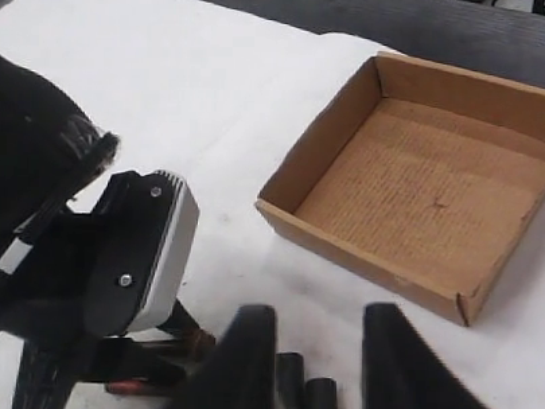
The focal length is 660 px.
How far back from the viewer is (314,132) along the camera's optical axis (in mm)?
463

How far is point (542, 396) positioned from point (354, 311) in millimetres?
117

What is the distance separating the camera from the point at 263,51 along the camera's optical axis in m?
0.59

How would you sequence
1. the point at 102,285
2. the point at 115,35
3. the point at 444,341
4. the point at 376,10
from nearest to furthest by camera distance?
the point at 102,285 → the point at 444,341 → the point at 376,10 → the point at 115,35

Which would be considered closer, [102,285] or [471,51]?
[102,285]

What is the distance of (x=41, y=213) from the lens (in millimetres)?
270

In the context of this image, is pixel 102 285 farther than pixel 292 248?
No

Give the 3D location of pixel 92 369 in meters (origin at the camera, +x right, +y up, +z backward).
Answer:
(-0.091, -0.084, -0.352)

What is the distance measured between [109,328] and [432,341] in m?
0.19

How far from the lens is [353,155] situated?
0.48m

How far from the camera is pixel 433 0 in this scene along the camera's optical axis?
555 mm

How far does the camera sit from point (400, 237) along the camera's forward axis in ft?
1.40

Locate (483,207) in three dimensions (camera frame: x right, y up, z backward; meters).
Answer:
(0.136, -0.002, -0.417)

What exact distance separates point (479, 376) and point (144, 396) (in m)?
0.20

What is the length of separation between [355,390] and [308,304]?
6.5 centimetres

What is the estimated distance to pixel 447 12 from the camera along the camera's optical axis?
0.54m

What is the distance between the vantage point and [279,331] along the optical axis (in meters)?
0.42

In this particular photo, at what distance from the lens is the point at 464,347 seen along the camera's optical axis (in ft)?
1.22

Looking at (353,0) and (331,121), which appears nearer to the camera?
(331,121)

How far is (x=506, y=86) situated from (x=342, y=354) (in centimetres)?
20.2

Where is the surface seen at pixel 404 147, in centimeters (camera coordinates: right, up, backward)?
(9.5, 4.1, -47.0)

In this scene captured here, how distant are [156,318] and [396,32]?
0.36 meters

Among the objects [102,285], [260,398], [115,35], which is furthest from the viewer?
[115,35]
